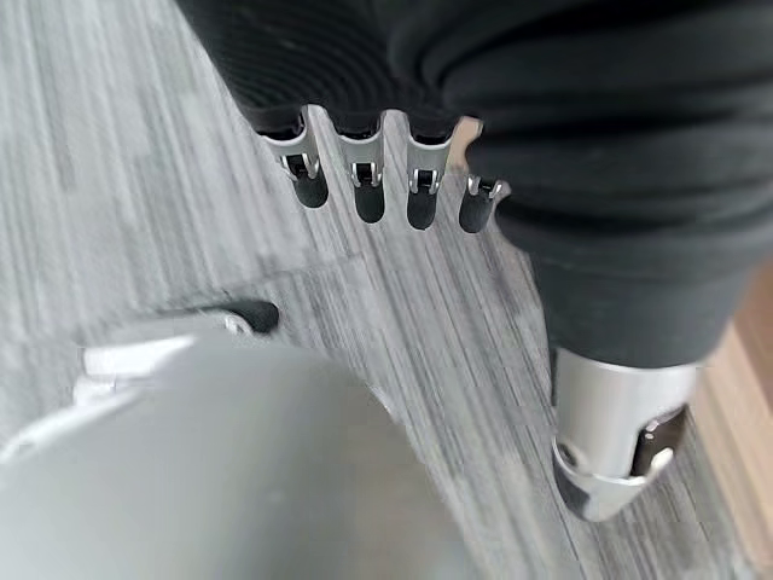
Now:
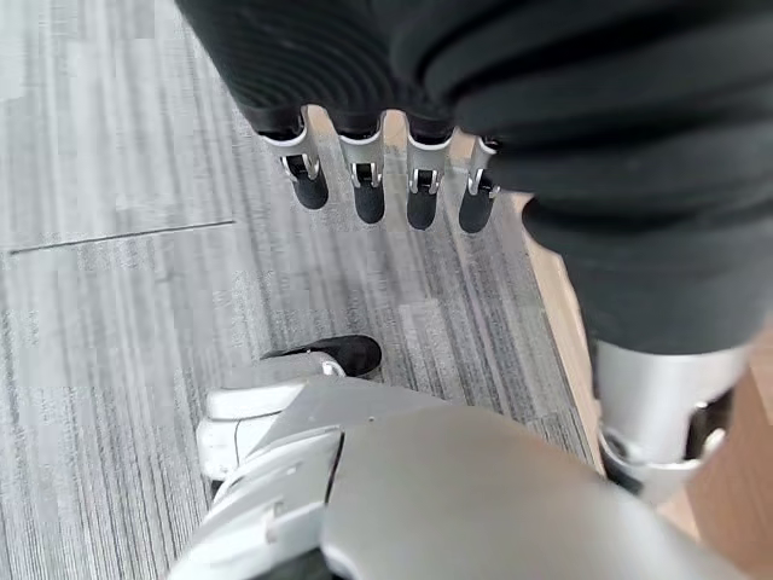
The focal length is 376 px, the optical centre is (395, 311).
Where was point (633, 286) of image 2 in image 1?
on the gripper
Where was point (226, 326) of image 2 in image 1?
[372, 355]
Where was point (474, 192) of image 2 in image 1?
on the gripper
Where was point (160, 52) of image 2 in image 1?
hidden
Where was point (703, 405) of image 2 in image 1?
on the gripper
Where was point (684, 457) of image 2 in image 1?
on the gripper
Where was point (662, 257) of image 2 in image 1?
on the gripper
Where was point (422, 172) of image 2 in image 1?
on the gripper
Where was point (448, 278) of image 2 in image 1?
hidden
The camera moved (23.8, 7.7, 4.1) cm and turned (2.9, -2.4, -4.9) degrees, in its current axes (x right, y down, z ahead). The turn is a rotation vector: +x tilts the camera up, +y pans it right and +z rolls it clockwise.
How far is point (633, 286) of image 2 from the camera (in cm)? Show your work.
Same point in image 1: it moves with the camera, so can't triangulate
Depth by eye ≈ 6.0 cm
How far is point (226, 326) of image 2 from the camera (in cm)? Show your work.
Same point in image 1: (372, 355)
Lens distortion: small
With the camera's turn undone = (372, 355) rotated by (-2.9, 2.4, 4.9) degrees = (383, 373)
Shift in x = 383 - 226 = 157 px
Pixels from centre = 383 - 395 = -12 px
Depth = (focal length * move right - pixels from centre * move ahead) / shift = (376 * 23.8 - (-12) * 4.1) / 157 = (8948.8 - (-49.2)) / 157 = 8998 / 157 = 57.3 cm
